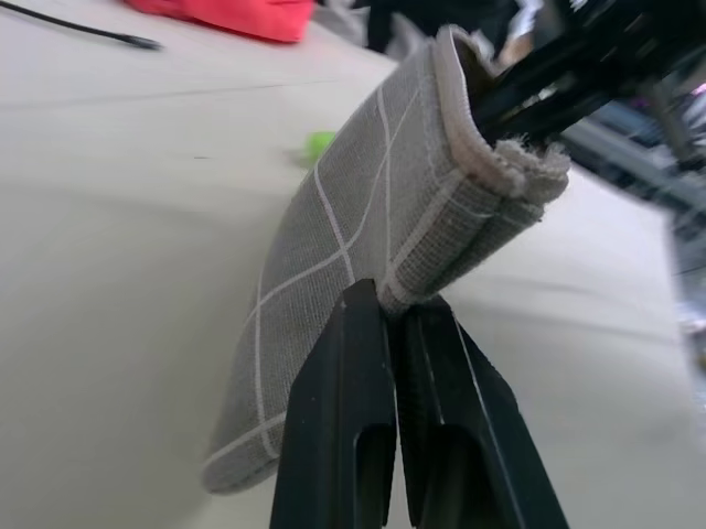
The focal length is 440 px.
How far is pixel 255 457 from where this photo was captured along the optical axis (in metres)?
0.103

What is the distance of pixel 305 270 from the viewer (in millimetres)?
132

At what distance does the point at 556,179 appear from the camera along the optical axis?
0.063 meters

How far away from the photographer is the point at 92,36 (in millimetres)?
343

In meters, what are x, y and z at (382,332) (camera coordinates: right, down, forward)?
(0.005, 0.010, 0.068)

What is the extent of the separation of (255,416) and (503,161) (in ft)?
0.280

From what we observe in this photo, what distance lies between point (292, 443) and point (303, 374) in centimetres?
1.1

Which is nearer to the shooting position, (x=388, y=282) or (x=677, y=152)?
(x=388, y=282)

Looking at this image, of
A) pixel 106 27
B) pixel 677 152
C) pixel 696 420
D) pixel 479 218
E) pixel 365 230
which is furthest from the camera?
pixel 106 27

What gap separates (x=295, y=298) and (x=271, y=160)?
19.2 centimetres

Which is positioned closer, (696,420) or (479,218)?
(479,218)

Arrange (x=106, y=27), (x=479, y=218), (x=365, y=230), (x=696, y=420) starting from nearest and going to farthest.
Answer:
1. (x=479, y=218)
2. (x=365, y=230)
3. (x=696, y=420)
4. (x=106, y=27)

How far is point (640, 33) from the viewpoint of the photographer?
0.139 meters

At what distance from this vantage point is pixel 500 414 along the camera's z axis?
0.060 metres

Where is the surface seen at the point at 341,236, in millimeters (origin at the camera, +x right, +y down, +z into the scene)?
(-3, -8, 125)

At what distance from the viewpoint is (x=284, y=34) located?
1.705 ft

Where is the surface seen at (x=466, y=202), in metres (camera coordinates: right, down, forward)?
(0.016, -0.009, 0.061)

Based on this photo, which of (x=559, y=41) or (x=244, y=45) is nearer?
(x=559, y=41)

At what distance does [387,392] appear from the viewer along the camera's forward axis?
6.1 cm

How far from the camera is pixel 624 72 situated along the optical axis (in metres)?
0.148

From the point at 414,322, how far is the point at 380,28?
94.5 centimetres

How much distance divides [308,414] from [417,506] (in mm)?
24
